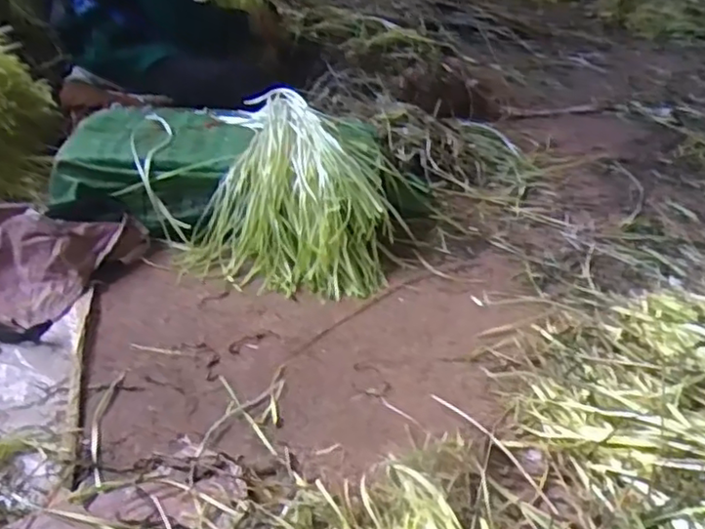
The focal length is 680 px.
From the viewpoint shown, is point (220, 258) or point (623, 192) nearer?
point (220, 258)

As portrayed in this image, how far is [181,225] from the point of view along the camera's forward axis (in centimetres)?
133.7

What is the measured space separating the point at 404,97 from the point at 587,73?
1.080m

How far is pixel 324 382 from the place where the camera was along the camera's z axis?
1077 millimetres

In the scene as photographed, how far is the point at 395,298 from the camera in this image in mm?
1272

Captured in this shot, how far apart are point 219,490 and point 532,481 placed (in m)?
0.402

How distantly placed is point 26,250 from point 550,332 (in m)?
0.920

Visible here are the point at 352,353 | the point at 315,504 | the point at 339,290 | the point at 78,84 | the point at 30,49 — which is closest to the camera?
the point at 315,504

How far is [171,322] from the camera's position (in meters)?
1.152

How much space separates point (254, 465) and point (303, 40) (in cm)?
144.4

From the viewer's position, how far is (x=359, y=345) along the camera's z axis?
3.760 feet

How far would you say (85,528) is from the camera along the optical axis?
79.5 centimetres

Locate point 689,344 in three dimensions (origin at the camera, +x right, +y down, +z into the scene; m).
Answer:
(0.494, 0.117, 0.998)

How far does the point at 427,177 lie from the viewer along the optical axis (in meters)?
1.659

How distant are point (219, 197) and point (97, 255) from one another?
0.818 feet

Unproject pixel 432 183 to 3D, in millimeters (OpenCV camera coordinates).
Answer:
(194, -196, 1657)

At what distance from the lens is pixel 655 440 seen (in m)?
0.856

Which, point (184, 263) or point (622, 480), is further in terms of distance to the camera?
point (184, 263)

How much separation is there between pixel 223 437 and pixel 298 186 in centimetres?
54.6

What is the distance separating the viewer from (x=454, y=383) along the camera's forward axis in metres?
1.068

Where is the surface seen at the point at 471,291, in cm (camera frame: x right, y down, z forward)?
(22.7, 5.1, 130.5)

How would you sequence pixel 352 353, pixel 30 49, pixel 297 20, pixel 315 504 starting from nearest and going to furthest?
1. pixel 315 504
2. pixel 352 353
3. pixel 30 49
4. pixel 297 20
